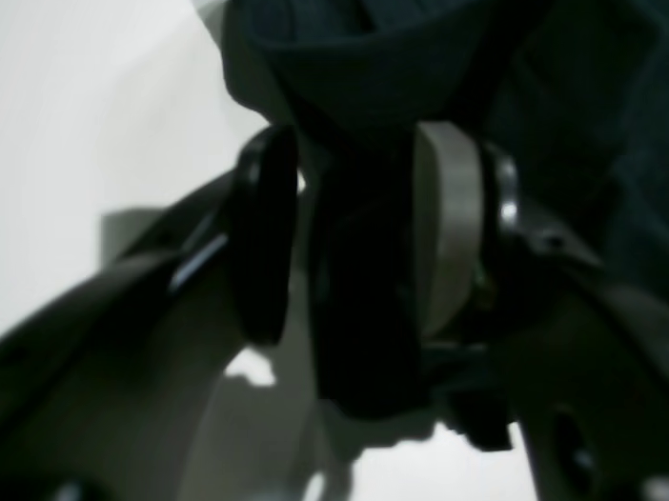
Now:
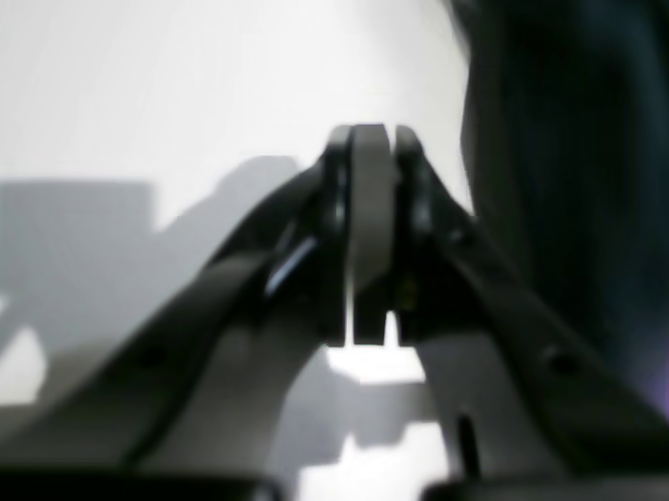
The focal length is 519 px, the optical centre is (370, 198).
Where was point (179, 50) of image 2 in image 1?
[137, 36]
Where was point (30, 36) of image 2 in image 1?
[17, 56]
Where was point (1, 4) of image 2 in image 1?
out of view
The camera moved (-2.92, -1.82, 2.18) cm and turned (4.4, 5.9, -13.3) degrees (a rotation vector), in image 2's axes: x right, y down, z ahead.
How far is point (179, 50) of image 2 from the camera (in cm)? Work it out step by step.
Same point in image 1: (137, 36)
Lens distortion: small
With the camera's turn undone = (137, 36) rotated by (-4.4, -5.9, 13.3) degrees = (118, 16)
Shift in x = 118 - 179 = -61 px
Pixels from centre = 118 - 370 = -252 px
Depth = (focal length * move right - pixels from centre * move ahead) / shift = (519 * (-2.92) - (-252) * 2.18) / (-61) = (-1515.48 - (-549.36)) / (-61) = -966.12 / (-61) = 15.8 cm
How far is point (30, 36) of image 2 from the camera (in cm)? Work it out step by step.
Same point in image 1: (17, 56)
Lens distortion: small
With the camera's turn undone = (17, 56) rotated by (-4.4, -5.9, 13.3) degrees = (-15, 2)
Shift in x = -15 - 30 = -45 px
Pixels from centre = -15 - 370 = -385 px
Depth = (focal length * move right - pixels from centre * move ahead) / shift = (519 * (-2.92) - (-385) * 2.18) / (-45) = (-1515.48 - (-839.3)) / (-45) = -676.18 / (-45) = 15.0 cm
